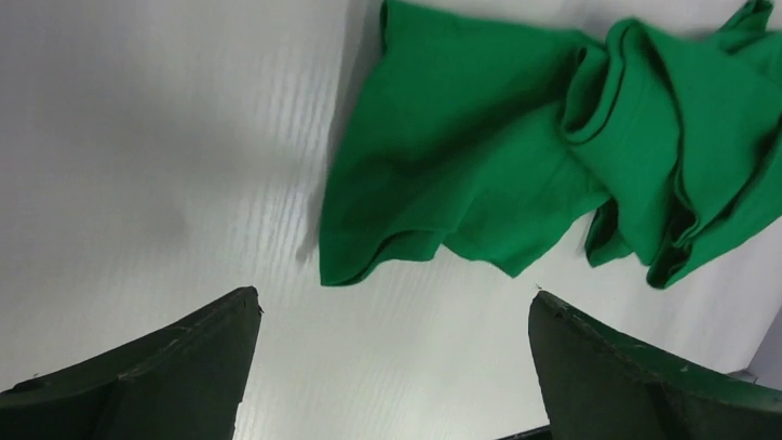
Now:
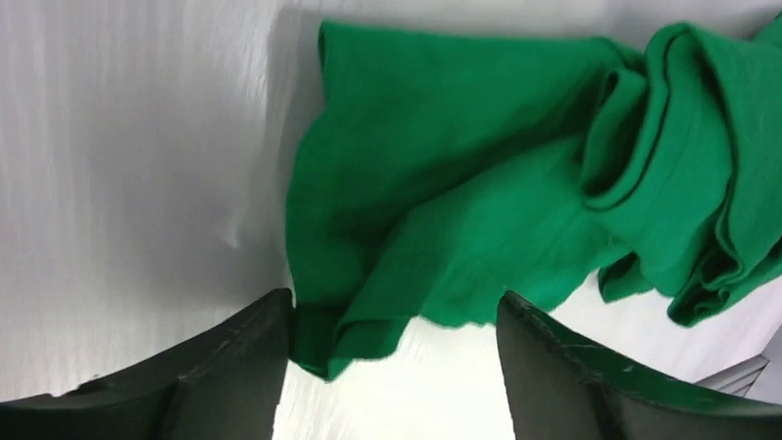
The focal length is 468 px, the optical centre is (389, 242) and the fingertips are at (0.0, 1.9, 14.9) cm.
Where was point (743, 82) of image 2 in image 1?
[681, 63]
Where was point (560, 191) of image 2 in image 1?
[550, 141]
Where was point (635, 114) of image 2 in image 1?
[600, 77]
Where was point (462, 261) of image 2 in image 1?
[477, 194]
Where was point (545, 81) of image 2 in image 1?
[535, 50]
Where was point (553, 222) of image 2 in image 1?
[545, 168]
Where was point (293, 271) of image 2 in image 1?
[335, 195]
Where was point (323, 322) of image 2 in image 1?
[365, 239]
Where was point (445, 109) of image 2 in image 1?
[466, 69]
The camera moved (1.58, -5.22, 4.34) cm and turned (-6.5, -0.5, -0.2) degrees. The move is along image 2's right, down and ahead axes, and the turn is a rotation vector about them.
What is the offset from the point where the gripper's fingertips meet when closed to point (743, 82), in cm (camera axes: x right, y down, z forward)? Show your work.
Same point in image 1: (681, 63)
Lens distortion: small
Corrected for the turn = (681, 63) rotated by (6.5, 0.5, 0.2) degrees = (703, -1)
Parallax in y = -1 − 82 = -83 px
Pixels from centre = -1 − 242 = -243 px
Depth = (focal length × move down − pixels from centre × move ahead) ÷ parallax = (468 × (-5.22) − (-243) × 4.34) ÷ (-83) = (-2442.96 − (-1054.62)) ÷ (-83) = -1388.34 ÷ (-83) = 16.7 cm
Right of the camera ≈ 12.8 cm
Down from the camera ≈ -5.8 cm
Offset = (right, down, depth) − fingertips = (12.8, -5.8, 16.7) − (0.0, 1.9, 14.9) = (12.8, -7.7, 1.8) cm
Would closing now pinch that exact spot? no
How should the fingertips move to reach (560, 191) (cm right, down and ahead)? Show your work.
Same point in image 1: (550, 141)
Lens distortion: small
Corrected for the turn = (550, 141) rotated by (6.5, 0.5, 0.2) degrees = (560, 84)
Parallax in y = 84 − 191 = -107 px
Pixels from centre = 84 − 242 = -158 px
Depth = (focal length × move down − pixels from centre × move ahead) ÷ parallax = (468 × (-5.22) − (-158) × 4.34) ÷ (-107) = (-2442.96 − (-685.72)) ÷ (-107) = -1757.24 ÷ (-107) = 16.4 cm
Right of the camera = (x − centre x) × depth ÷ focal length = (560 − 389) × 16.4 ÷ 468 = 6.0 cm
Down from the camera = (y − centre y) × depth ÷ focal length = (191 − 242) × 16.4 ÷ 468 = -1.8 cm
Offset = (right, down, depth) − fingertips = (6.0, -1.8, 16.4) − (0.0, 1.9, 14.9) = (6.0, -3.7, 1.5) cm
Would closing now pinch that exact spot? no
